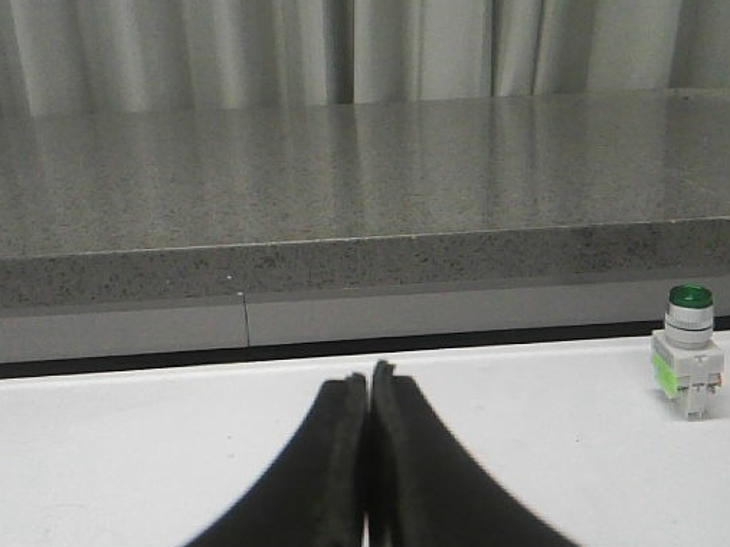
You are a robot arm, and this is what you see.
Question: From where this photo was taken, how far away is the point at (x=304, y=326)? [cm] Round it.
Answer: 54 cm or so.

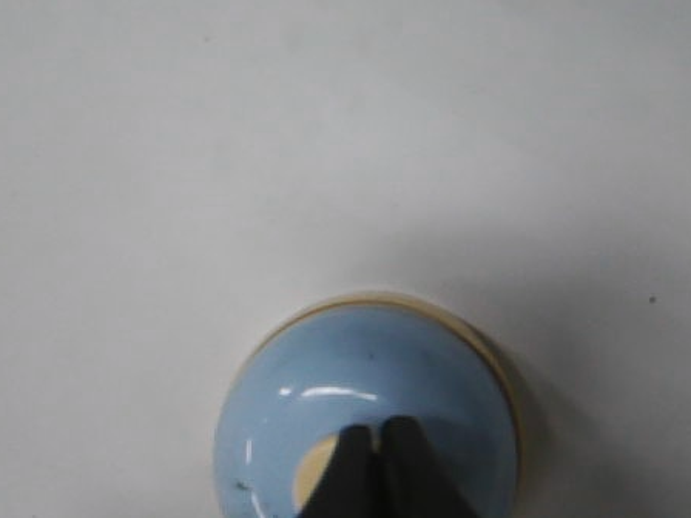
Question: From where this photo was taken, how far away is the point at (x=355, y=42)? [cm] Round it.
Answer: 17 cm or so.

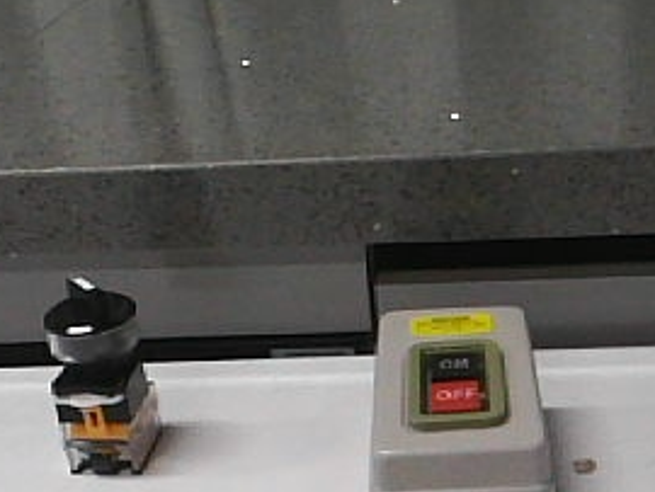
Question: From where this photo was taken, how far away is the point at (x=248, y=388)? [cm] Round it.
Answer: 52 cm or so.

